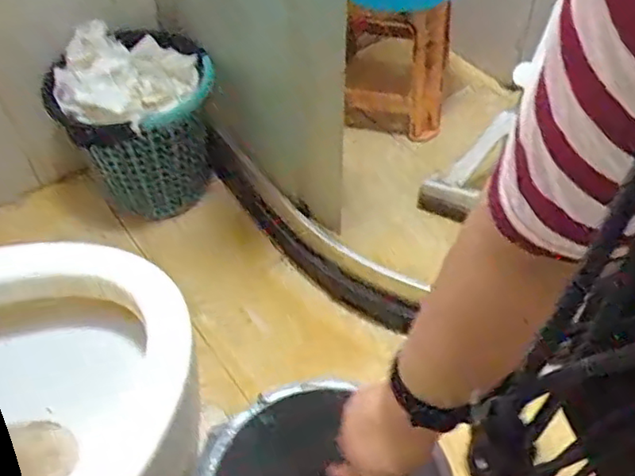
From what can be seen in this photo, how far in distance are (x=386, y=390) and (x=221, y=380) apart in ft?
1.788

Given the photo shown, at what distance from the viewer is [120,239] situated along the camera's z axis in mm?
1273

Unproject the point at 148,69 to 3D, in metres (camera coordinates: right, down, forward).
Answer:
(-0.333, -0.331, 1.224)

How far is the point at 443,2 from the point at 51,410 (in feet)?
3.356

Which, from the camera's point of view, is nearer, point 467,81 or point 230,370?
point 230,370

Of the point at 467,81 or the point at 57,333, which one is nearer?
the point at 57,333

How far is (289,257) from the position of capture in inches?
45.66

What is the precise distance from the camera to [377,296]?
3.678 ft

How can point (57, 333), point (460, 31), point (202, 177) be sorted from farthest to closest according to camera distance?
point (460, 31) > point (202, 177) > point (57, 333)

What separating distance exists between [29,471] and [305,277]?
1.820 ft

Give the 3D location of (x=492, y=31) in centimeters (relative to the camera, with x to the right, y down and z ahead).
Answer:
(41.3, -48.7, 147.1)

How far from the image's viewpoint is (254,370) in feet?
3.527

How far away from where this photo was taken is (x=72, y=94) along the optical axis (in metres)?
1.120

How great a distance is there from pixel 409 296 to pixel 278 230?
0.285m

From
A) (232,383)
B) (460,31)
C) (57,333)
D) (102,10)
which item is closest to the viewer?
(57,333)

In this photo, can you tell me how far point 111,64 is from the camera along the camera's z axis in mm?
1126

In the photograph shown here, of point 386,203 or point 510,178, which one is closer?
point 510,178

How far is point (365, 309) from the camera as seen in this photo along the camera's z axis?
1126mm

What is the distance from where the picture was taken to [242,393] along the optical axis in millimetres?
1048

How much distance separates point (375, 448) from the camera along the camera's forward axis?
0.573 m

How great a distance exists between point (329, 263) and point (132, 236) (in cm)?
39.8

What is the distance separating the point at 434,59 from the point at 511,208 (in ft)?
3.495

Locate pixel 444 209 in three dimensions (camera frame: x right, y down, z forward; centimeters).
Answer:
(26.1, -5.8, 128.5)
